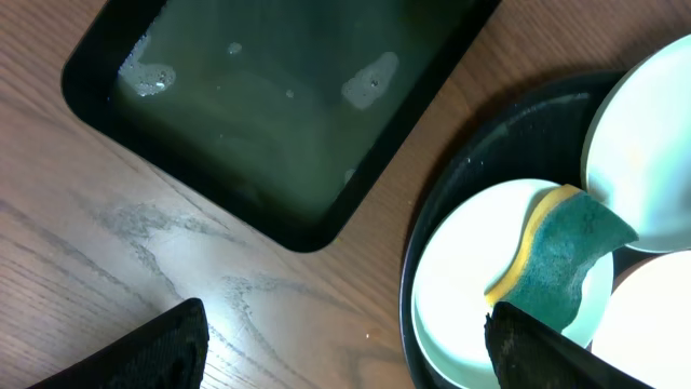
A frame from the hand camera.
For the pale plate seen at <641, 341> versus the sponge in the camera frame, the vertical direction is down.
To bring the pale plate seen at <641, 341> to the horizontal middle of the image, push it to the left.
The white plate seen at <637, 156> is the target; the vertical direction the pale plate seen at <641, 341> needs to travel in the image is up.
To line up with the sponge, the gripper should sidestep right.
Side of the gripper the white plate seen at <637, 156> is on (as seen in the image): right
